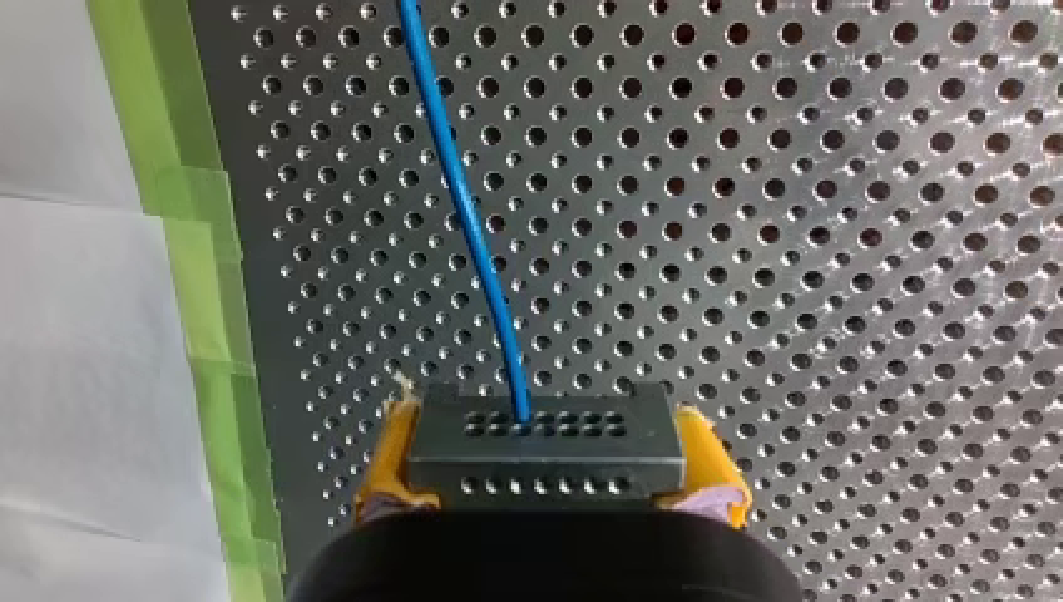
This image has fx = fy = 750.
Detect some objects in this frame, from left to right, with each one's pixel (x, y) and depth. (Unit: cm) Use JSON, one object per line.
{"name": "white sheet", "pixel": [61, 139], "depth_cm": 37.6}
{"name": "white sheet", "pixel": [106, 490], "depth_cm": 49.8}
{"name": "green tape", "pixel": [146, 46], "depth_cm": 34.4}

